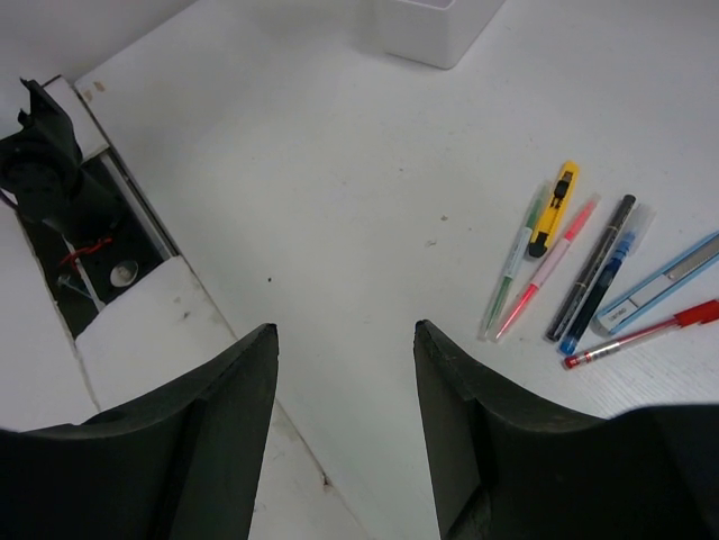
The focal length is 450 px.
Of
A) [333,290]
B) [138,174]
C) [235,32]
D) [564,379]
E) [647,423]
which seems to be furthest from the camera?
[235,32]

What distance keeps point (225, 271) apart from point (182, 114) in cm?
24.0

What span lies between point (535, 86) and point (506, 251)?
190mm

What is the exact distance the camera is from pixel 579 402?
308 mm

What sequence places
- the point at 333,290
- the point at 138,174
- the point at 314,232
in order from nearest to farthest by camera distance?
the point at 333,290 < the point at 314,232 < the point at 138,174

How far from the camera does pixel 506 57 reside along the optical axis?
0.464m

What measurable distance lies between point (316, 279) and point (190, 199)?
181 millimetres

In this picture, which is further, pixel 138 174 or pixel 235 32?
pixel 235 32

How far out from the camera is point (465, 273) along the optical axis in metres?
0.367

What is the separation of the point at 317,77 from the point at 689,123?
374mm

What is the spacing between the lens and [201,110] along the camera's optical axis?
1.741 ft

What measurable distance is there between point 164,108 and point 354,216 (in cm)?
31.2

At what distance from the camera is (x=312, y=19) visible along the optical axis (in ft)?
1.844

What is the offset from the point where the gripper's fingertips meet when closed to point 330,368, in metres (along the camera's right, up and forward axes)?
(-0.019, -0.057, 0.207)

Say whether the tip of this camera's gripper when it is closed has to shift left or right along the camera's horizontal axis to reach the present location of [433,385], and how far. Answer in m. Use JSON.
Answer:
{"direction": "right", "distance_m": 0.022}

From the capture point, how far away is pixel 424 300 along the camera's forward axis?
0.364 meters

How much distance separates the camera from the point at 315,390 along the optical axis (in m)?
0.351

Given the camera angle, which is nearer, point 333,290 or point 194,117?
point 333,290

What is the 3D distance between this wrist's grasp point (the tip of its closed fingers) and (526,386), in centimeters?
22.0

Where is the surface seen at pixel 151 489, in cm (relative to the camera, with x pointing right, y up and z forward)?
(-2.8, -2.9, 5.9)

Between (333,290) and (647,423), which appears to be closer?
(647,423)

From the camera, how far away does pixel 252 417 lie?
10.9 cm

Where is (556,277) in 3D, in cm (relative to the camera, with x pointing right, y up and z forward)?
(15.4, -0.3, 35.0)

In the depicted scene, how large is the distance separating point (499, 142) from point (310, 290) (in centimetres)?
22.5

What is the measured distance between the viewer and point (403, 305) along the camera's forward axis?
14.43 inches

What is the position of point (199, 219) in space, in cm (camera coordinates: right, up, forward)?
(-16.6, 5.5, 45.4)

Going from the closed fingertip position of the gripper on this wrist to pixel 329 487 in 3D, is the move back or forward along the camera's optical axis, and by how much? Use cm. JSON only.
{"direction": "forward", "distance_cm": 16.7}
